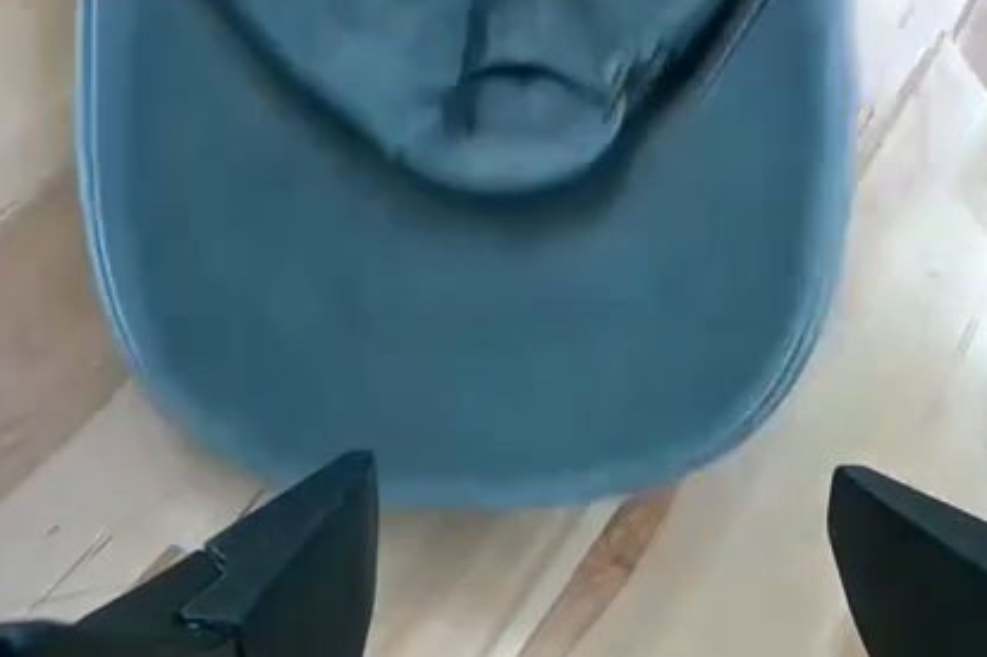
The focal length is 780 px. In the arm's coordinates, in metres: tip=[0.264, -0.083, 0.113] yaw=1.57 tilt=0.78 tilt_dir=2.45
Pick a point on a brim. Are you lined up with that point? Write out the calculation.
Brim: pixel (464, 292)
Going straight down, the gripper lands at: (386, 526)
Offset right in the image ≈ 0.006 m
Offset up in the image ≈ 0.055 m
Image right, in the arm's axes = (cos(yaw), sin(yaw)) = (cos(1.57), sin(1.57)) = (0.001, 1.000)
Image up, in the arm's axes = (-sin(yaw), cos(yaw)) = (-1.000, 0.001)
Move = offset right · image right + offset up · image up = 0.006 · (0.001, 1.000) + 0.055 · (-1.000, 0.001) = (-0.055, 0.006) m
Goal = tip + move = (0.264, -0.083) + (-0.055, 0.006) = (0.209, -0.077) m
Distance to move = √((-0.055)² + 0.006²) = 0.055 m
Lined up (within 0.02 m)? 0.055 ≥ 0.02, so no
